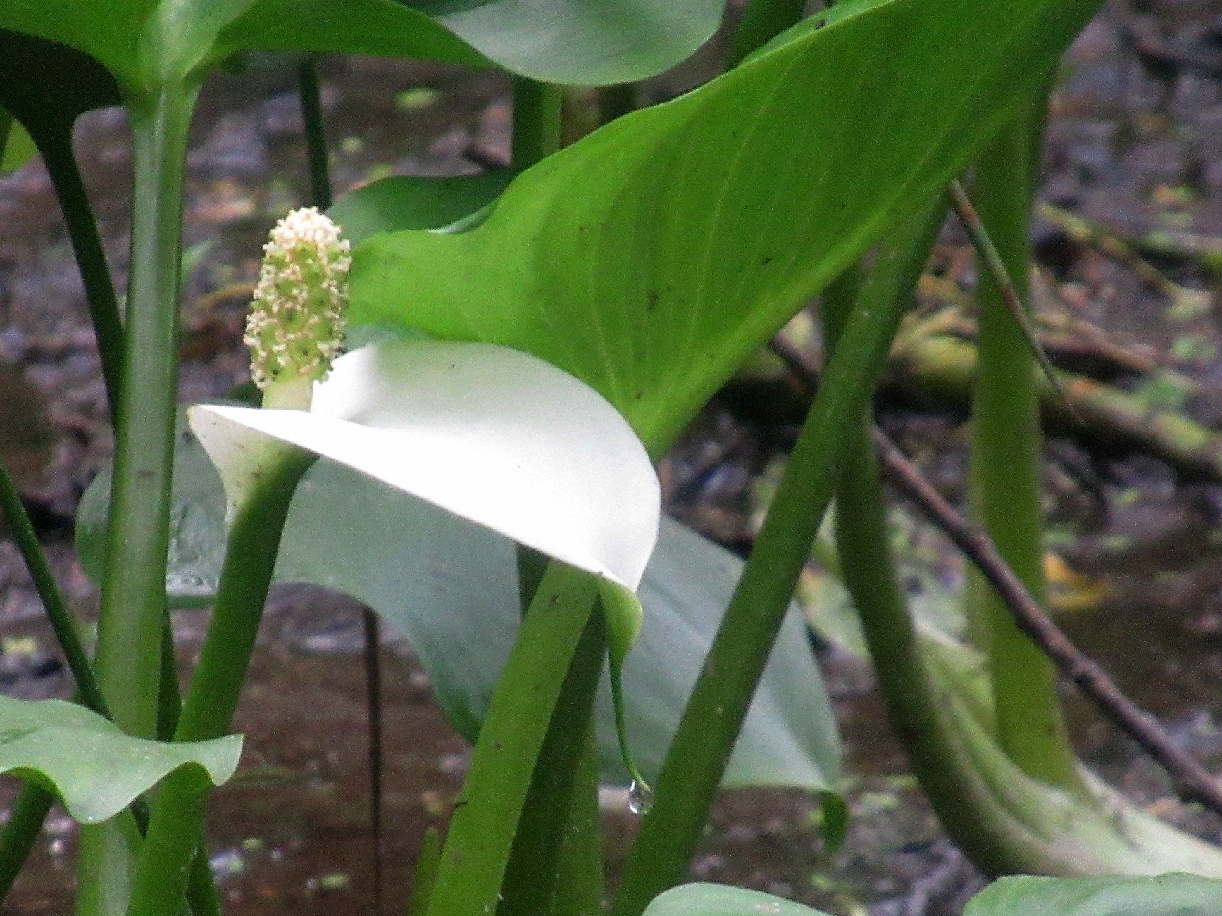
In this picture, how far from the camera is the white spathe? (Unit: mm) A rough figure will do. That's 378 mm.
